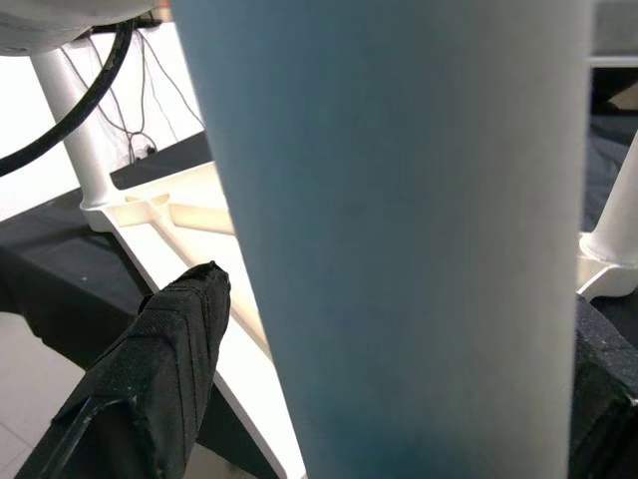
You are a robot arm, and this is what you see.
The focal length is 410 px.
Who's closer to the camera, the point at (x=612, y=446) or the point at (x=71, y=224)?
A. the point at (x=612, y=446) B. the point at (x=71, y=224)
A.
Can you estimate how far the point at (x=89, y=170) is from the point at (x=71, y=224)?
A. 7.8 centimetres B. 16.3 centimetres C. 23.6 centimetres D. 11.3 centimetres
A.
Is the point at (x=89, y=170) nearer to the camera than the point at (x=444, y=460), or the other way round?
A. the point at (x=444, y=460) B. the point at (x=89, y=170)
A.
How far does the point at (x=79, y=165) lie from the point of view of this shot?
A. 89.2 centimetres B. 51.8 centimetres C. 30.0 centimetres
B.
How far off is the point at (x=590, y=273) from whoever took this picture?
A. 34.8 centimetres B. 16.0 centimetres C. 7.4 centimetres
A.
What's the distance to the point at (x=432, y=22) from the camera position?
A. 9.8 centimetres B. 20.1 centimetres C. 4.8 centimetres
C.
